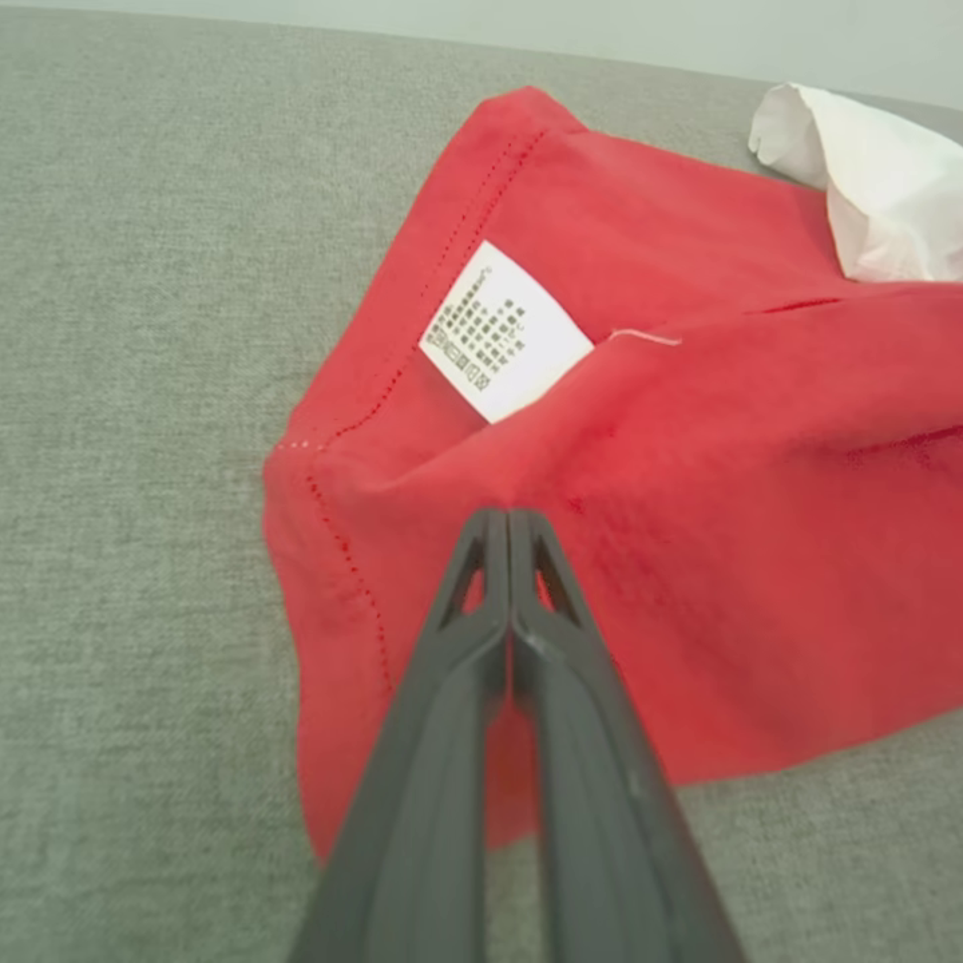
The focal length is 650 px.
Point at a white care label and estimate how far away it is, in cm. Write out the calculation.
Pixel: (503, 333)
Opposite edges: (450, 382), (543, 289)
Apparent size = sqrt((543 - 450)^2 + (382 - 289)^2) = 132 px
Real size ≈ 2.7 cm
Depth = focal length * real size / apparent size = 650 * 2.7 / 132 = 13.3 cm
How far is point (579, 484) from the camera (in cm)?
12.6
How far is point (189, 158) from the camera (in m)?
0.193
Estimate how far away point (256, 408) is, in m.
0.143
